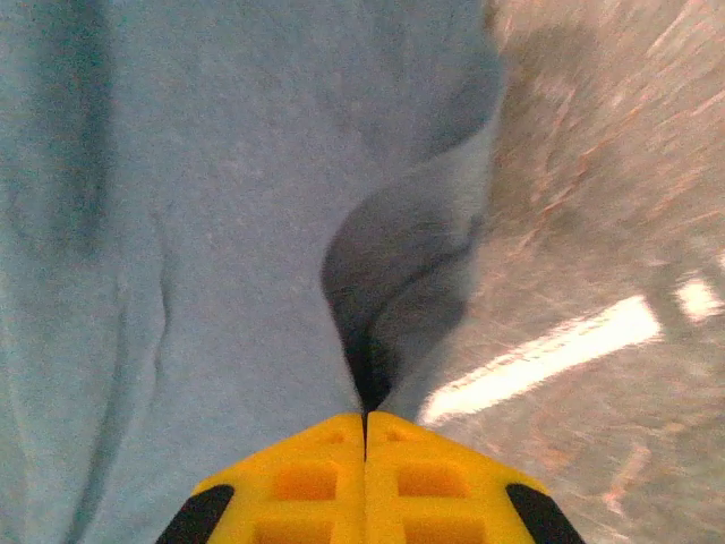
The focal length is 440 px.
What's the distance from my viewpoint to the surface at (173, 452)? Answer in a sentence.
That's 22.7 cm.
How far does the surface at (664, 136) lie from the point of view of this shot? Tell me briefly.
Looks like 12.6 cm.
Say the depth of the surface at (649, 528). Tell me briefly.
17.8 cm.
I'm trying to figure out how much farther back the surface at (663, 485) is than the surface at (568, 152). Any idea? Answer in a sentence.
The gap is 3.3 cm.
